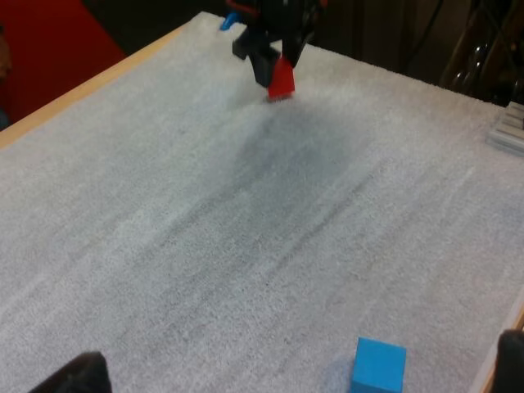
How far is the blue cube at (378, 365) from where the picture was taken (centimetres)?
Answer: 38
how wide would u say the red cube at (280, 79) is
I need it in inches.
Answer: 1
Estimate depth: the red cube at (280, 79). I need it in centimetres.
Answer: 63
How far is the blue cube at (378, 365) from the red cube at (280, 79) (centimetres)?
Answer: 38
